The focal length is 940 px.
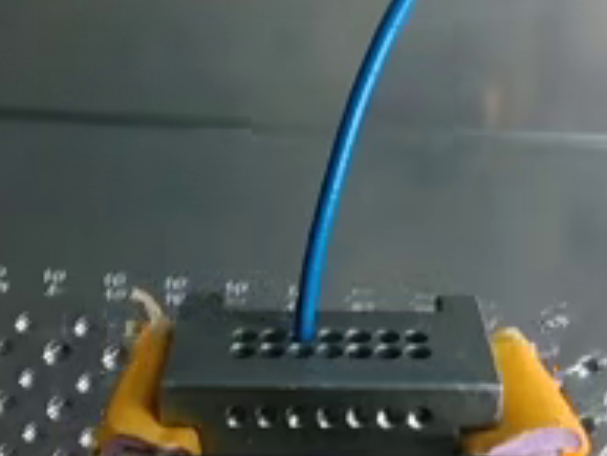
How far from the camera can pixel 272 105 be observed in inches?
11.06

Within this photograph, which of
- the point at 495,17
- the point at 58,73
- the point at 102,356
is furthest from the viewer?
the point at 102,356

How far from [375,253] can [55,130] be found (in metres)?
0.106

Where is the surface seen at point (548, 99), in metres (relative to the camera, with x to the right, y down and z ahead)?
(0.070, -0.037, 0.267)

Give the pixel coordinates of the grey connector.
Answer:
(325,363)

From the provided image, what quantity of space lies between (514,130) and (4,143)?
0.156 metres

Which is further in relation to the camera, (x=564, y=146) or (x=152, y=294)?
(x=152, y=294)

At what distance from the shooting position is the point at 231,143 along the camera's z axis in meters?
0.286

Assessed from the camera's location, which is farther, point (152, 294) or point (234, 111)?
point (152, 294)

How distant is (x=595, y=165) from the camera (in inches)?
10.65

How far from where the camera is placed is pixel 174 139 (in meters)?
0.288

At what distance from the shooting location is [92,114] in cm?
29.0

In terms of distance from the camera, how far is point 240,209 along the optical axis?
0.291 m

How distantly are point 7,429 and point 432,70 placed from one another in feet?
0.612

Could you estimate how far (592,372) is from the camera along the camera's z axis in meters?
0.288

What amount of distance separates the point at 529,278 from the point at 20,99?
6.48 inches

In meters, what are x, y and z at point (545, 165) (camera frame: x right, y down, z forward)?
(0.070, -0.018, 0.273)

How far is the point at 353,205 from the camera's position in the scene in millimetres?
285
